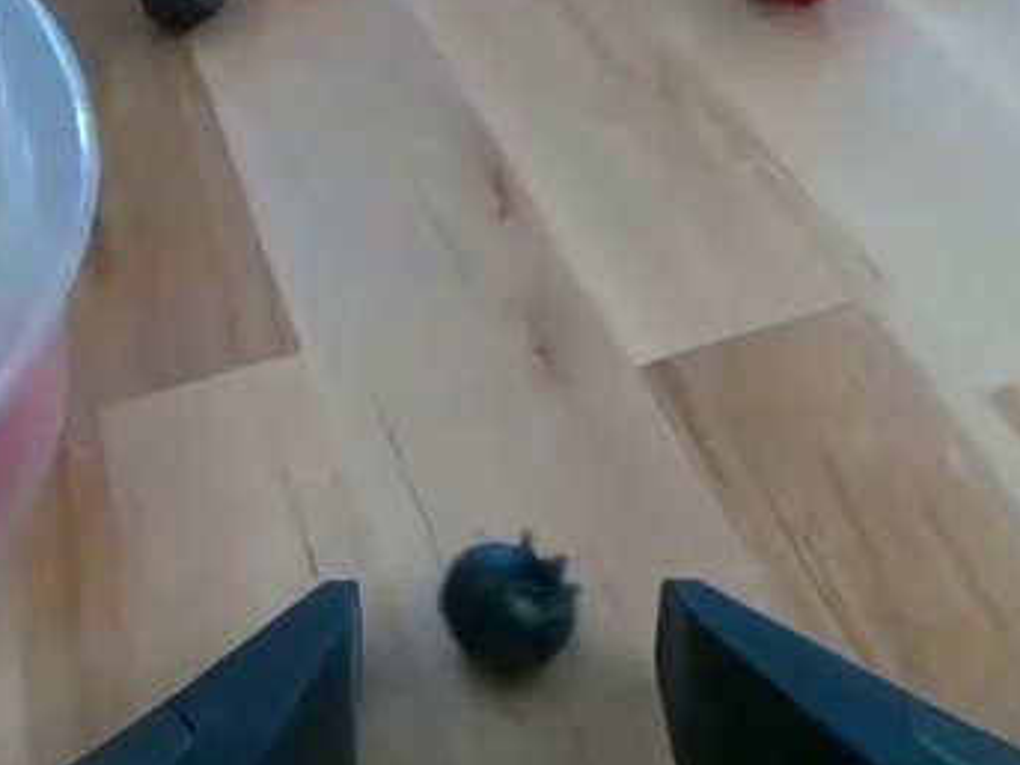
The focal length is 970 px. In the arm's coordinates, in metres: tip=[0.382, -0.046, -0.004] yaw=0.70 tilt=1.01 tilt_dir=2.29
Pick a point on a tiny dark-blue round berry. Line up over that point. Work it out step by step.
Tiny dark-blue round berry: at (510, 602)
Where the gripper would land: (528, 621)
Gap right in the image ~ -0.002 m
Gap up in the image ~ 0.001 m
Image right, in the arm's axes = (cos(yaw), sin(yaw)) = (cos(0.70), sin(0.70)) = (0.765, 0.644)
Image up, in the arm's axes = (-sin(yaw), cos(yaw)) = (-0.644, 0.765)
Move = gap right * image right + gap up * image up = -0.002 * (0.765, 0.644) + 0.001 * (-0.644, 0.765) = (-0.002, -0.001) m
New position = tip + move = (0.382, -0.046) + (-0.002, -0.001) = (0.380, -0.047) m
Distance to move = sqrt((-0.002)**2 + (-0.001)**2) = 0.002 m
Lined up to begin with (within 0.02 m)? 0.002 < 0.02, so yes
